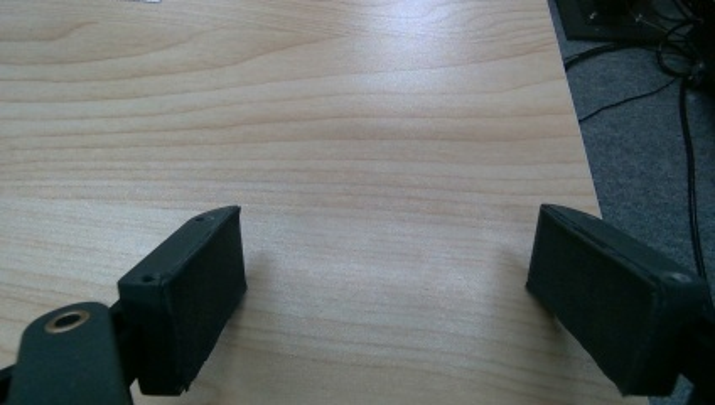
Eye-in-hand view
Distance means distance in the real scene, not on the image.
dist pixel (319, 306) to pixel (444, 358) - 0.035 m
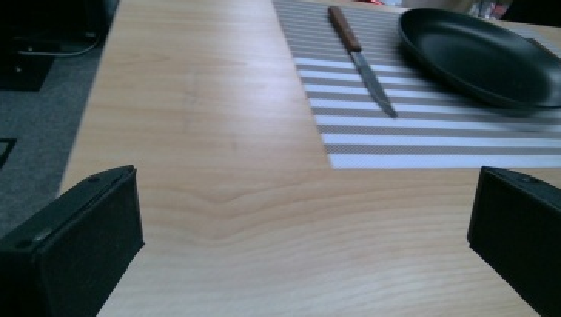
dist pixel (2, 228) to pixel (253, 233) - 0.988 m
